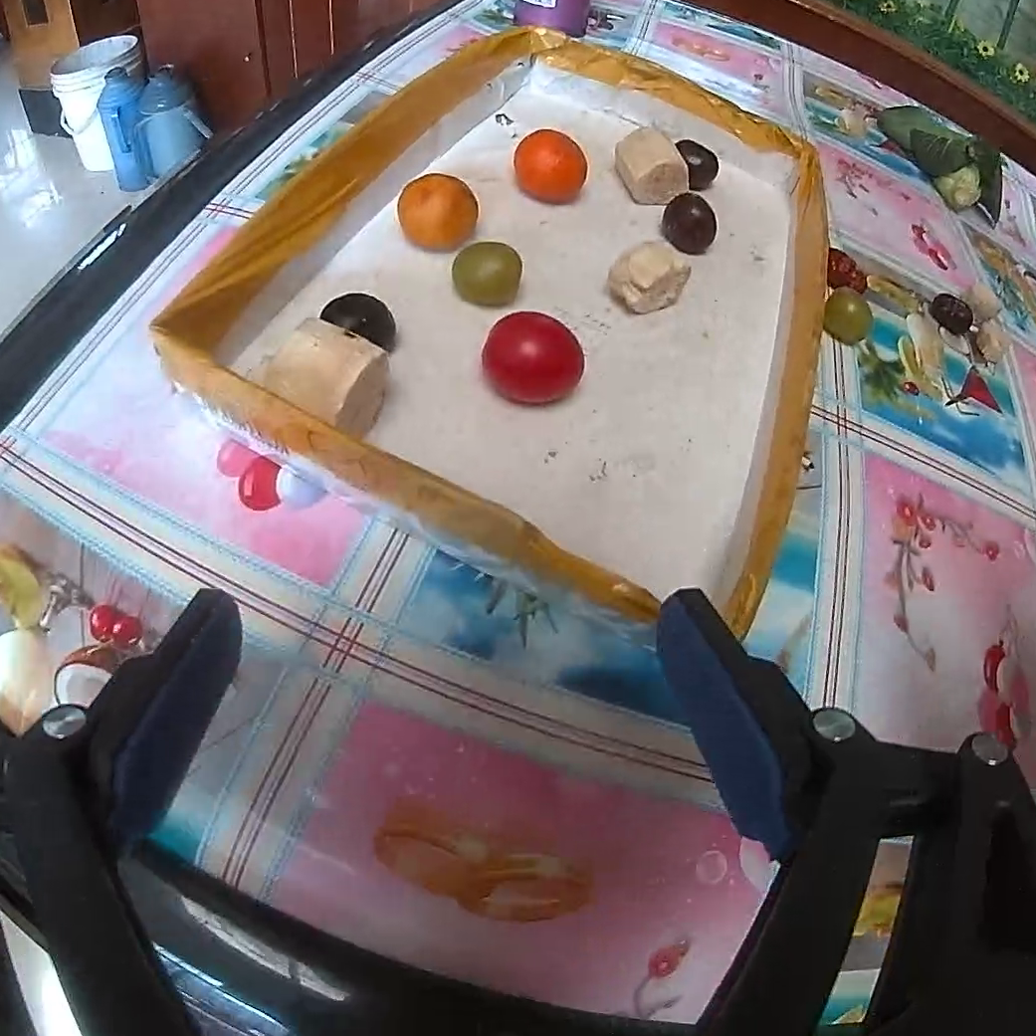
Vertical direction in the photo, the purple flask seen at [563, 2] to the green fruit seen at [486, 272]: down.
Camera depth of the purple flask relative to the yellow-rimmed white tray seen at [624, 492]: farther.
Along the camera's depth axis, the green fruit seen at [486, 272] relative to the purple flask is closer.
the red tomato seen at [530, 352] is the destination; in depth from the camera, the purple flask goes closer
